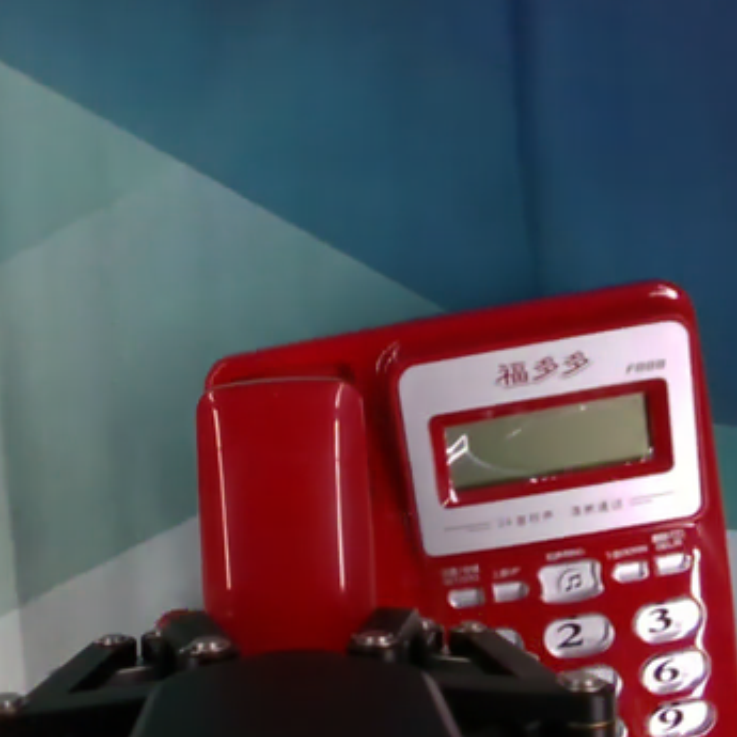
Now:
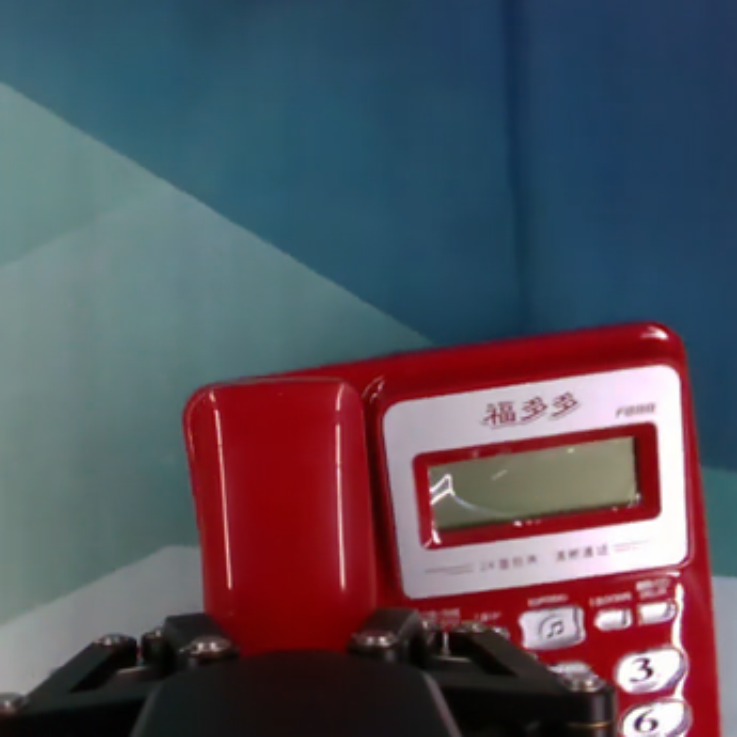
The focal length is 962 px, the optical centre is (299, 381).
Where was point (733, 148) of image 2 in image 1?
[736, 109]
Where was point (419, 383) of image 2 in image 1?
[433, 347]
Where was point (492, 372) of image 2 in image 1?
[503, 334]
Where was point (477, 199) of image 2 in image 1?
[485, 169]
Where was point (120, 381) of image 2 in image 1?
[143, 358]
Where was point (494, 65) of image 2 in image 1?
[498, 36]
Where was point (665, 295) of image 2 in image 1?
[673, 257]
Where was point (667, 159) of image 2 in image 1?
[671, 122]
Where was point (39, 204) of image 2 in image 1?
[59, 189]
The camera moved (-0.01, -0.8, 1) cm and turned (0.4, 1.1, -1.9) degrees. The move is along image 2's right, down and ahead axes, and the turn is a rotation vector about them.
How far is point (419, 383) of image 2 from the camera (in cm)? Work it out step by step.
In image 1: (433, 347)
Lens distortion: small
Without the rotation = (433, 347) rotated by (-0.4, -1.1, 1.9) degrees = (415, 358)
Disparity in y = 358 − 383 = -25 px
Pixels from centre = 358 − 381 = -23 px
Depth = (focal length × move down − pixels from centre × move ahead) ÷ disparity = (962 × (-0.8) − (-23) × 1) ÷ (-25) = (-769.6 − (-23)) ÷ (-25) = -746.6 ÷ (-25) = 29.9 cm
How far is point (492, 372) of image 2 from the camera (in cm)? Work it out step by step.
In image 1: (503, 334)
Lens distortion: small
Without the rotation = (503, 334) rotated by (-0.4, -1.1, 1.9) degrees = (485, 347)
Disparity in y = 347 − 372 = -25 px
Pixels from centre = 347 − 381 = -34 px
Depth = (focal length × move down − pixels from centre × move ahead) ÷ disparity = (962 × (-0.8) − (-34) × 1) ÷ (-25) = (-769.6 − (-34)) ÷ (-25) = -735.6 ÷ (-25) = 29.4 cm
